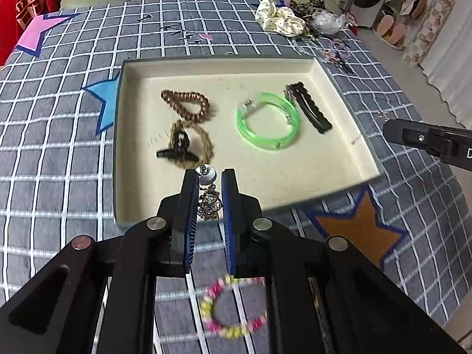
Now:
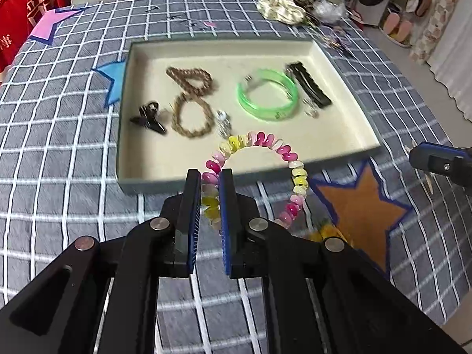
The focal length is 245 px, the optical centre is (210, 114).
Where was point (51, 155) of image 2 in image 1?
[44, 186]
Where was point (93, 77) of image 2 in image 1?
[84, 97]
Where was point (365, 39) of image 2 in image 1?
[364, 51]
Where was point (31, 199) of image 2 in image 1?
[27, 232]
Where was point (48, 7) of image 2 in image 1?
[37, 9]
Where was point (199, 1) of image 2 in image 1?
[194, 9]
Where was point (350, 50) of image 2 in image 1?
[349, 65]
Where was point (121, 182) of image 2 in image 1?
[118, 221]
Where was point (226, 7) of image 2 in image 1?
[223, 17]
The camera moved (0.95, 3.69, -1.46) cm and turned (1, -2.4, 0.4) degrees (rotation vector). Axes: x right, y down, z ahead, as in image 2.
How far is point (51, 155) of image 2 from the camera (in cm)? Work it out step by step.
Same point in image 1: (44, 186)
Lens distortion: too large to triangulate
Depth ≈ 23.3 cm
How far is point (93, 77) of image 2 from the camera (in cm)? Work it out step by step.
Same point in image 1: (84, 97)
Lens distortion: too large to triangulate
Depth ≈ 31.6 cm
